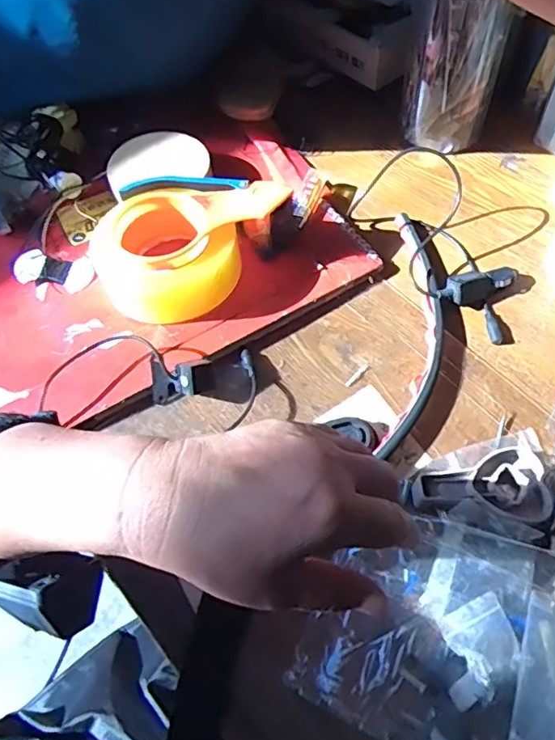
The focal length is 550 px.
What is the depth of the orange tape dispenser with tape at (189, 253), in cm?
48.1
